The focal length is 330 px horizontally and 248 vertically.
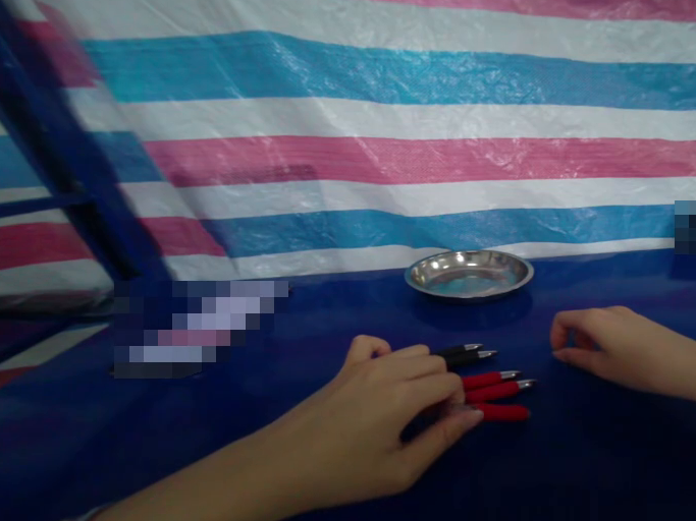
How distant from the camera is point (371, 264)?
0.525 metres

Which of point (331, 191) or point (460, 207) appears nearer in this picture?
point (460, 207)

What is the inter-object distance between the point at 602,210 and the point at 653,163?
0.377ft

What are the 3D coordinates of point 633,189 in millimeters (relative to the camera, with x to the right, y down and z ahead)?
(408, -140, 380)

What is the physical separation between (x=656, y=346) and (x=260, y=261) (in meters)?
0.501

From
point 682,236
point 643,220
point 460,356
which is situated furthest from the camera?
point 643,220

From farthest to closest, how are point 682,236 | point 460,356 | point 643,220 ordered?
point 643,220 → point 682,236 → point 460,356

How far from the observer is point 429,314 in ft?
1.353

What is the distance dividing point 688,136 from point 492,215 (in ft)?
1.121

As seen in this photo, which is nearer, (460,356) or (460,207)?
(460,356)

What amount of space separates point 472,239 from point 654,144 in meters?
0.318

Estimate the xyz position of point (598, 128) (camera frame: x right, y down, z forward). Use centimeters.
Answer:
(32.2, -23.9, 35.2)

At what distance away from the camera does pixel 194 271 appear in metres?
0.592

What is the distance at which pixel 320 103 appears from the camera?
39.2 centimetres

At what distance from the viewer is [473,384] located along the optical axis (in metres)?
0.230

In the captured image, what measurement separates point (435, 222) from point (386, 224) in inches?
3.01

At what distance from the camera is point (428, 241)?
0.465 meters

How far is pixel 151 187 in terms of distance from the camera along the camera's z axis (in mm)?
508

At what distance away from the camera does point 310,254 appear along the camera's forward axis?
1.777ft

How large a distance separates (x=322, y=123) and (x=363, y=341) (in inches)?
13.02

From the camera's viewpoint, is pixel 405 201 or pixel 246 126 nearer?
pixel 405 201

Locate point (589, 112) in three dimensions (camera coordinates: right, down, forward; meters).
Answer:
(0.299, -0.259, 0.343)

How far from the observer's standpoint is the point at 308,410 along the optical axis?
19.7 cm
